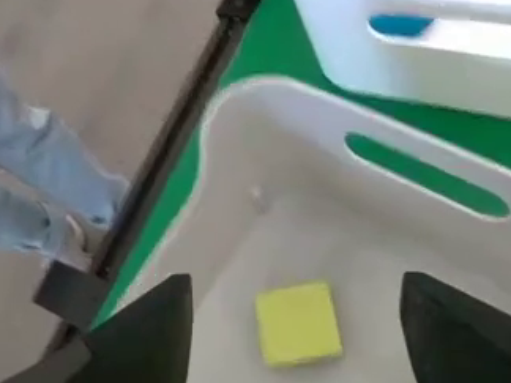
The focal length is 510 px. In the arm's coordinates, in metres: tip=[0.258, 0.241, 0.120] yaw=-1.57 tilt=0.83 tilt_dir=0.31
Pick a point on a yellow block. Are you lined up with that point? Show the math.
Yellow block: pixel (297, 322)
Spot straight below the gripper: (360, 358)
Error right in the picture ≈ -0.023 m
Error up in the picture ≈ 0.013 m
Picture right, in the arm's axes = (cos(yaw), sin(yaw)) = (cos(-1.57), sin(-1.57)) = (0.001, -1.000)
Picture up, in the arm's axes = (-sin(yaw), cos(yaw)) = (1.000, 0.001)
Move = error right × picture right + error up × picture up = -0.023 × (0.001, -1.000) + 0.013 × (1.000, 0.001) = (0.013, 0.023) m
New position = tip + move = (0.258, 0.241) + (0.013, 0.023) = (0.271, 0.264) m
Length of the move = √(0.013² + 0.023²) = 0.026 m
Lined up (within 0.02 m)? 0.026 ≥ 0.02, so no
